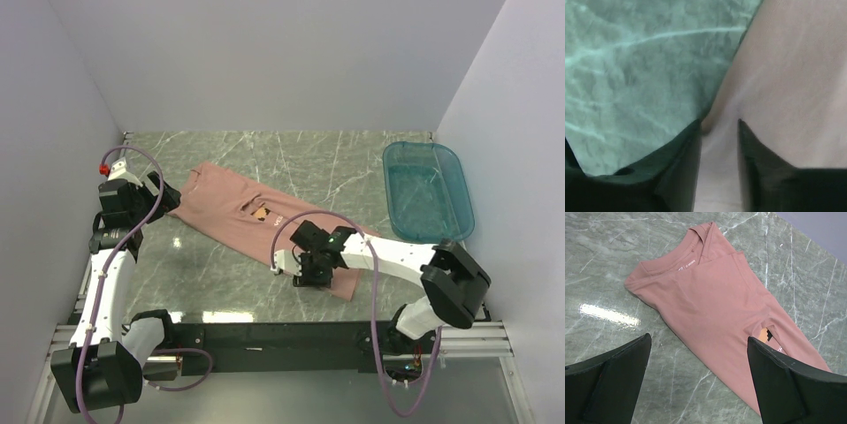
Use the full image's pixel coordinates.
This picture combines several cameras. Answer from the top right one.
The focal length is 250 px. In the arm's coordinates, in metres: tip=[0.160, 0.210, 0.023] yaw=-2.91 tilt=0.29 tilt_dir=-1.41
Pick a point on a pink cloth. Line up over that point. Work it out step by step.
Pink cloth: at (836, 59)
Going straight down, the gripper lands at: (718, 113)
Offset right in the image ≈ 0.068 m
Offset up in the image ≈ 0.039 m
Image right, in the arm's axes = (cos(yaw), sin(yaw)) = (cos(-2.91), sin(-2.91)) = (-0.973, -0.230)
Image up, in the arm's axes = (-sin(yaw), cos(yaw)) = (0.230, -0.973)
Move = offset right × image right + offset up × image up = 0.068 × (-0.973, -0.230) + 0.039 × (0.230, -0.973) = (-0.057, -0.054) m
New position = tip + move = (0.160, 0.210) + (-0.057, -0.054) = (0.103, 0.156) m
Distance to move = √((-0.057)² + (-0.054)²) = 0.079 m
Lined up before the move (within 0.02 m)? 0.079 ≥ 0.02, so no
